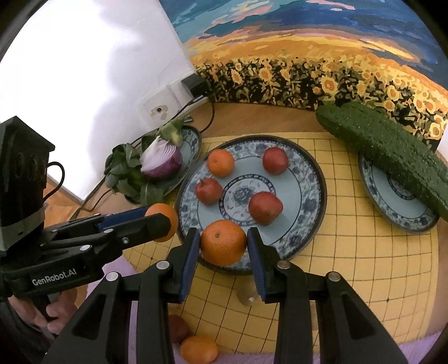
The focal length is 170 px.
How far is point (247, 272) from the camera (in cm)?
13.9
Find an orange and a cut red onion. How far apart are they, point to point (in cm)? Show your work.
Orange: at (223, 239), depth: about 11.1 cm
Cut red onion: at (161, 161), depth: about 22.1 cm
Gap across the image: about 11.1 cm
Depth gap = 22.1 - 11.1 = 11.0 cm
Distance = sqrt(gap across the image^2 + depth gap^2) = sqrt(11.1^2 + 11.0^2) = 15.6 cm
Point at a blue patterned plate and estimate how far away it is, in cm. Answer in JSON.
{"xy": [301, 187], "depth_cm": 17.5}
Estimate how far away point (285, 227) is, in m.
0.160
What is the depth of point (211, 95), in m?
0.364
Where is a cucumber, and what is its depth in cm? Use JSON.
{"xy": [364, 128], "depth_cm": 13.1}
